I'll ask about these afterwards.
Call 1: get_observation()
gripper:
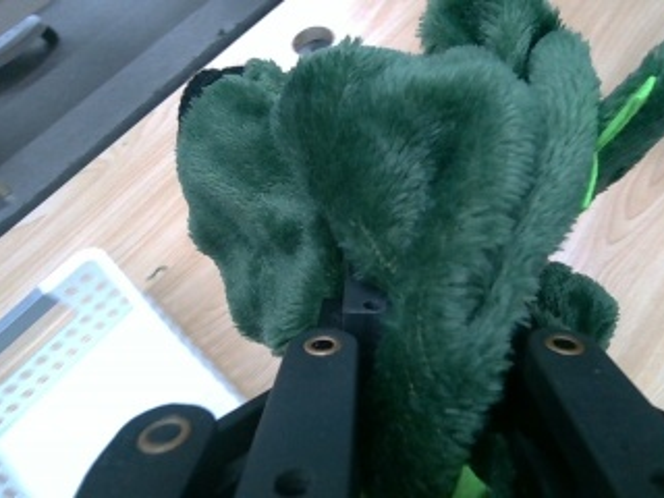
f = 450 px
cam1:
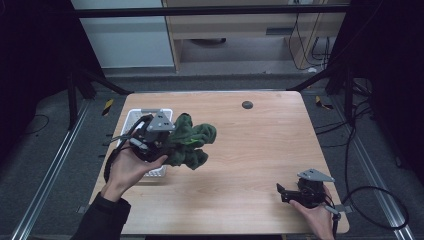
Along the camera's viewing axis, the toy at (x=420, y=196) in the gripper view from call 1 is 3.0 in out.
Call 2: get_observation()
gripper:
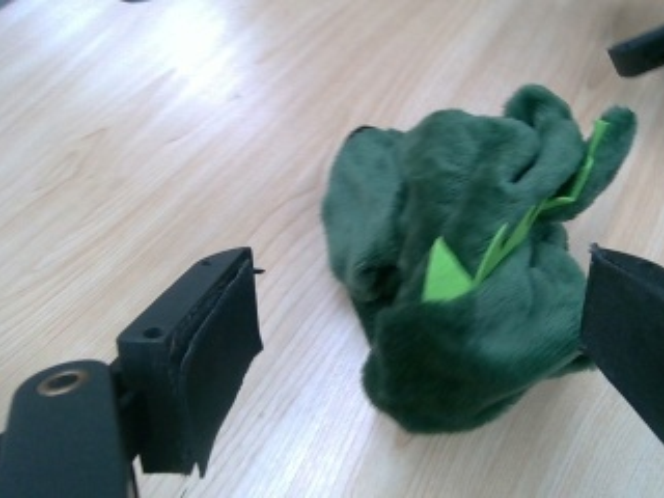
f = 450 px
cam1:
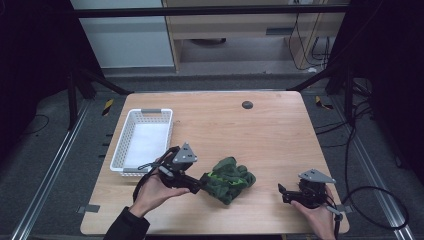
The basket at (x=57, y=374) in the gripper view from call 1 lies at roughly 15.0 in from the camera.
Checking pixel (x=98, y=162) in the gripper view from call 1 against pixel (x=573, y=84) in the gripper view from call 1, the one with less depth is pixel (x=573, y=84) in the gripper view from call 1.
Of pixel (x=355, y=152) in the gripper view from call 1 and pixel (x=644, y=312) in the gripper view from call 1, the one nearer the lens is pixel (x=355, y=152) in the gripper view from call 1.
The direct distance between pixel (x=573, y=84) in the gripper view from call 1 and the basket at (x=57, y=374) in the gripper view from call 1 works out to 16.7 in.
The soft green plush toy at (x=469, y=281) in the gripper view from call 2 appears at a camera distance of 5.2 in.
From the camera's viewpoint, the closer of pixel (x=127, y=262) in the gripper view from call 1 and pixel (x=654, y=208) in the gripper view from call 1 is pixel (x=654, y=208) in the gripper view from call 1.
